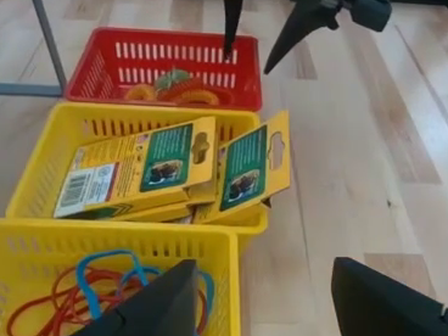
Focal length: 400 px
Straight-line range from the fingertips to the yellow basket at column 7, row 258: 19 cm.
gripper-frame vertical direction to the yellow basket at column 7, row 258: Down.
